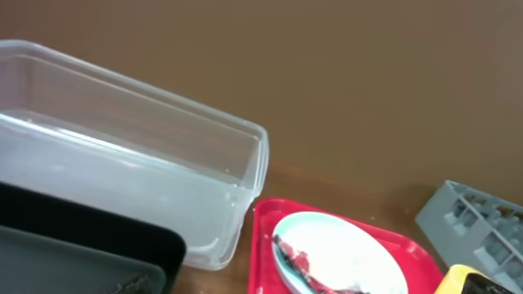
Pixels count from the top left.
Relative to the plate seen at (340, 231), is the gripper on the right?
No.
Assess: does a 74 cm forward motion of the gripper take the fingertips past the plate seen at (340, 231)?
Yes.
